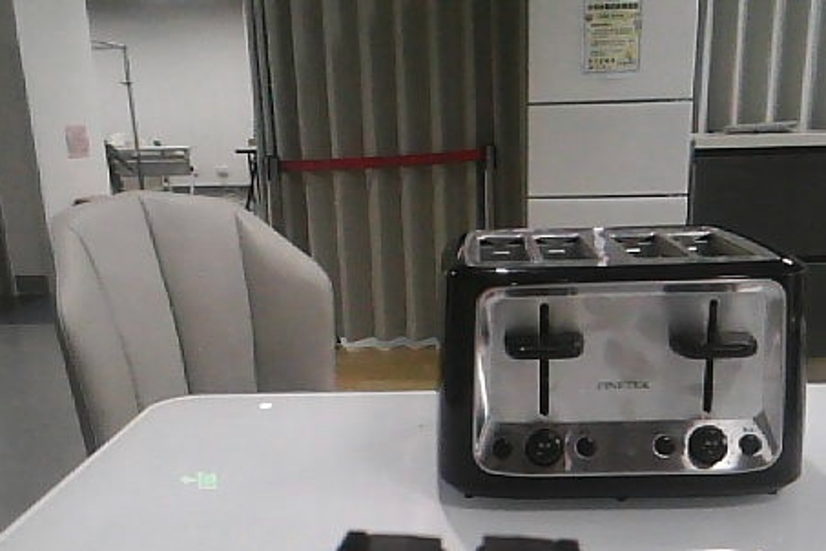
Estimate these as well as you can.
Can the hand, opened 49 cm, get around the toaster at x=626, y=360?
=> yep
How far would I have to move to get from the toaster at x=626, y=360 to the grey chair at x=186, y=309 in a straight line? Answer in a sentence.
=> The estimated distance from the grey chair at x=186, y=309 to the toaster at x=626, y=360 is 117.9 cm.
